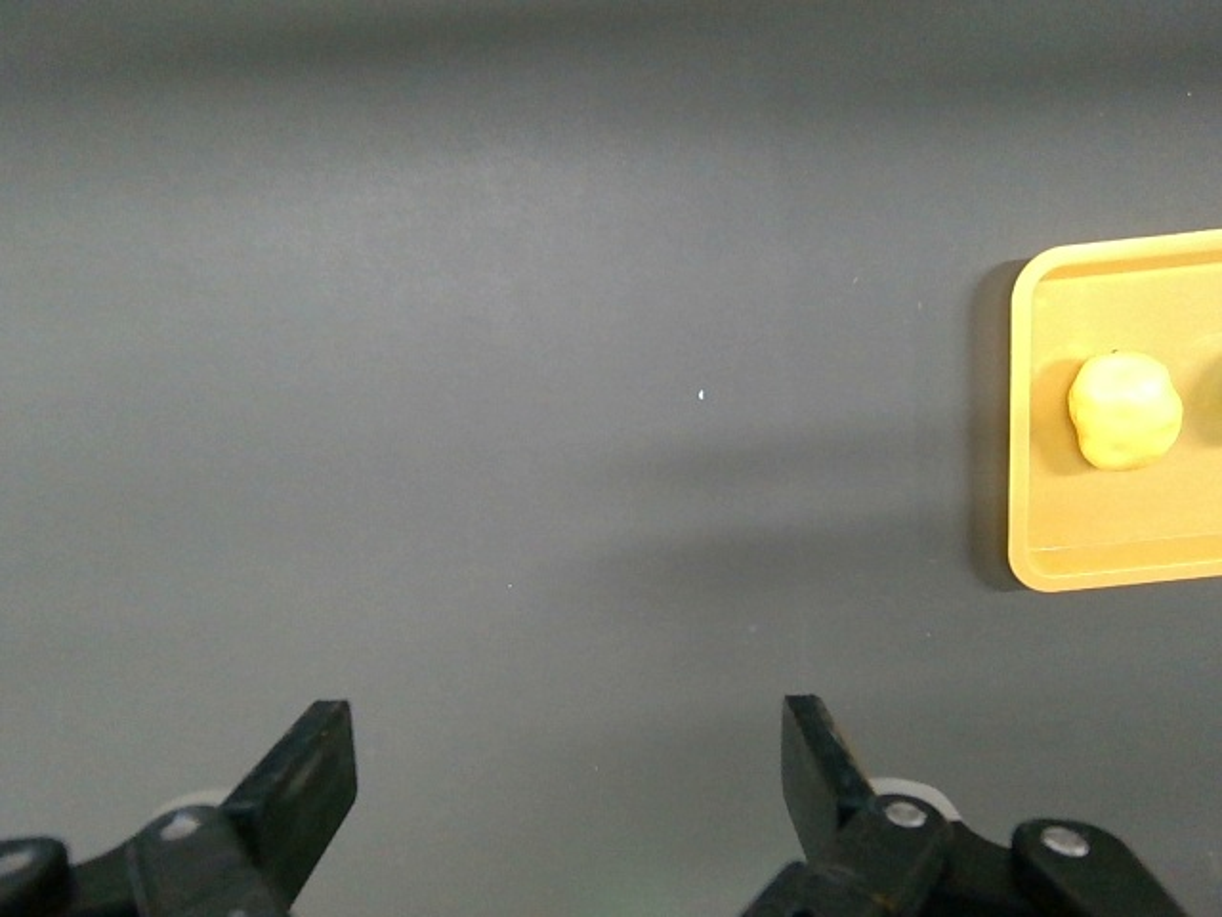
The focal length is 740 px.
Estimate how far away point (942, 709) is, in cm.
62.5
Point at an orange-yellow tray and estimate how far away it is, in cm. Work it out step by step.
Pixel: (1089, 526)
Endpoints: (1115, 241), (1115, 583)
Span in the image = 583 − 241 = 342 px
True span ≈ 26.4 cm
Distance = focal length × true span ÷ span in the image = 740 × 26.4 ÷ 342 = 57.1 cm
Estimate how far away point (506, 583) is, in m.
0.60
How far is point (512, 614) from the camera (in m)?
0.61
